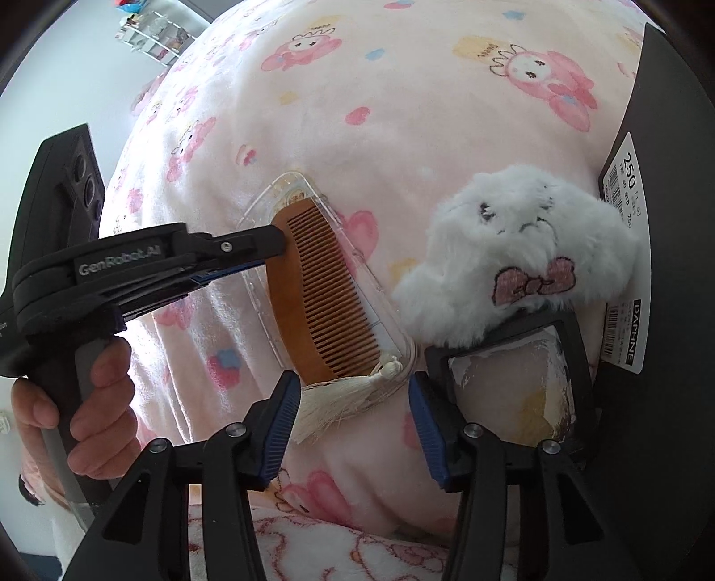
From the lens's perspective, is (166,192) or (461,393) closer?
(461,393)

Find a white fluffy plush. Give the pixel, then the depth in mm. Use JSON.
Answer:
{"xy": [513, 250], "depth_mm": 78}

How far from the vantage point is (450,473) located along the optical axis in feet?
0.204

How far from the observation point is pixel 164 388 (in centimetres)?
19.8

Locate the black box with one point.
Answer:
[661, 223]

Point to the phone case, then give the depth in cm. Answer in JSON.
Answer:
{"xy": [286, 188], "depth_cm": 15.9}

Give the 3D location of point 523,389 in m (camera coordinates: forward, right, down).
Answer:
(0.098, 0.072, 0.036)

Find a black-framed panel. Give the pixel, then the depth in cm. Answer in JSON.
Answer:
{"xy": [505, 371], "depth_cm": 10.2}

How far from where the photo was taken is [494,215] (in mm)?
79

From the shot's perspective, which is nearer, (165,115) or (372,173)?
(372,173)

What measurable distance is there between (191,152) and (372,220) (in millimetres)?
225

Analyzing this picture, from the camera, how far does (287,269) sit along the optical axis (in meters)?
0.148

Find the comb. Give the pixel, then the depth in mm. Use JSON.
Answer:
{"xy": [309, 291], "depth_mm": 141}

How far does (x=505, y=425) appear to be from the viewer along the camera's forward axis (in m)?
0.098

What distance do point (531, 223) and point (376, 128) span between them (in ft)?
0.347

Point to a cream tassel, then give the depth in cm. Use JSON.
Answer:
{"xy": [330, 402], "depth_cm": 12.6}

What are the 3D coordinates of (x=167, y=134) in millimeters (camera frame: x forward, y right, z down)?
(265, -261, -240)

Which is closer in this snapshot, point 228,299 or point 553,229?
point 553,229

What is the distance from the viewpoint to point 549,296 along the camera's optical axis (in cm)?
8.2

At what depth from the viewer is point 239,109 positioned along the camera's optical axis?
196mm

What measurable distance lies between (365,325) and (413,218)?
5.5 centimetres

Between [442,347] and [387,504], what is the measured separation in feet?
0.280

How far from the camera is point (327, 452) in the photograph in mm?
128
